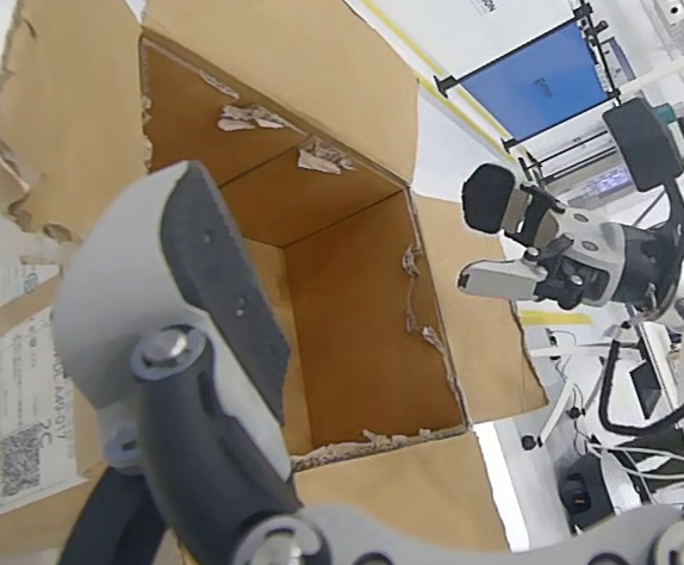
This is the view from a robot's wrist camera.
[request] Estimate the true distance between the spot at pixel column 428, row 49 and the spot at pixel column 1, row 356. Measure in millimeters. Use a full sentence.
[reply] Measured in 3D, the distance from the spot at pixel column 428, row 49 to the spot at pixel column 1, row 356 is 3340 millimeters.
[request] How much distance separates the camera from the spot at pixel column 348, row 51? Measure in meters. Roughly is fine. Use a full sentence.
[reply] The spot at pixel column 348, row 51 appears at a camera distance of 0.47 meters.
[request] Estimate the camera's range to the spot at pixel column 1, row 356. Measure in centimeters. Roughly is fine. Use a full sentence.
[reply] From the viewpoint of this photo, the spot at pixel column 1, row 356 is 34 centimeters away.
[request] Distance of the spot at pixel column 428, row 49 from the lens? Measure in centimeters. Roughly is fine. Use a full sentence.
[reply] Measured from the camera, the spot at pixel column 428, row 49 is 328 centimeters away.
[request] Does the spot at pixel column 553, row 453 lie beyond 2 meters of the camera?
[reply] yep
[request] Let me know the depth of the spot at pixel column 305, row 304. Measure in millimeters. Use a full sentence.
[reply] The range from the camera to the spot at pixel column 305, row 304 is 610 millimeters.
